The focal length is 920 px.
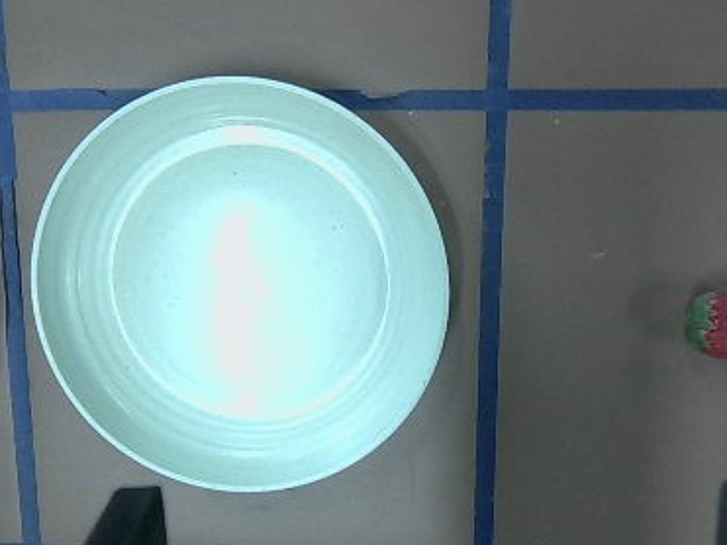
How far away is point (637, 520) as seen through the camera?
45.7cm

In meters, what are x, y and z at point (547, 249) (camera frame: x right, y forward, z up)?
(0.088, 0.436, 0.011)

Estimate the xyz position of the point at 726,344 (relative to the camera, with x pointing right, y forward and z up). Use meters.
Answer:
(0.164, 0.412, -0.032)

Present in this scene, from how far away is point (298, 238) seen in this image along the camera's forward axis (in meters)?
0.438

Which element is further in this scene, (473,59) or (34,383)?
(34,383)

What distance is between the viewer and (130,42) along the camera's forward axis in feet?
1.418

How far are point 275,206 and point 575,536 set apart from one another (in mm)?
223

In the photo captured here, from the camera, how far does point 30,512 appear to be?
18.91 inches

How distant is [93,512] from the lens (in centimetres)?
47.8

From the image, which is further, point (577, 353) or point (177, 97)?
point (577, 353)

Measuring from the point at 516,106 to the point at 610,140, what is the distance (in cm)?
4.6

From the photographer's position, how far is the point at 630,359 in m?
0.443

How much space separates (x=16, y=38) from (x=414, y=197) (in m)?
0.202

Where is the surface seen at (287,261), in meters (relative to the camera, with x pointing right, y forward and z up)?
(-0.037, 0.440, 0.005)

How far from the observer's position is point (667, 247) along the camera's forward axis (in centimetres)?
43.2

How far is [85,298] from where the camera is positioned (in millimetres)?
443

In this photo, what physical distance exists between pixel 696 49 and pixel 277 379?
0.818 feet

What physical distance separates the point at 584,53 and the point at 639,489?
0.702 feet

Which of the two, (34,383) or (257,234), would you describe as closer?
(257,234)

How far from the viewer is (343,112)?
0.410m

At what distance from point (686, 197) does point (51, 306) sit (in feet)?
0.994
